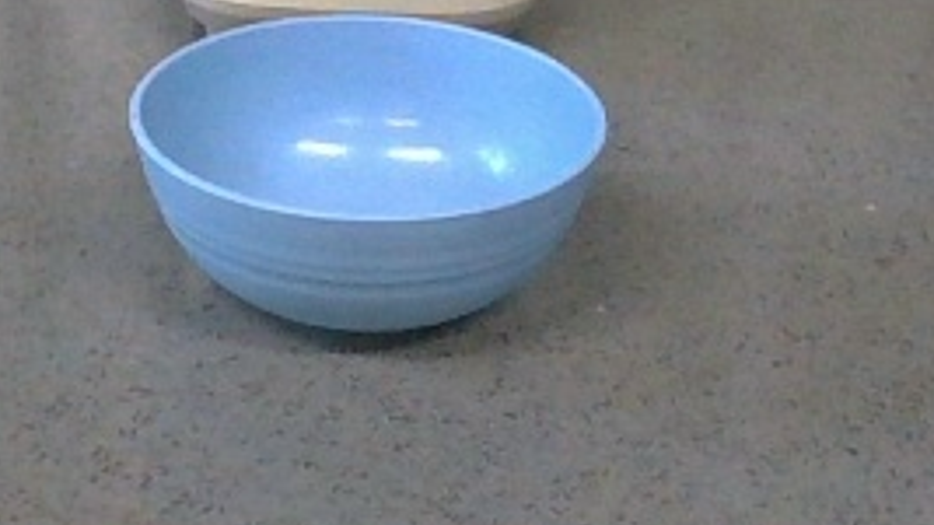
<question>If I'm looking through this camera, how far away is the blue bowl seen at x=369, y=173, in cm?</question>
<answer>Around 45.6 cm</answer>
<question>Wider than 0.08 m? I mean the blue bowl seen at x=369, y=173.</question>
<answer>Yes</answer>
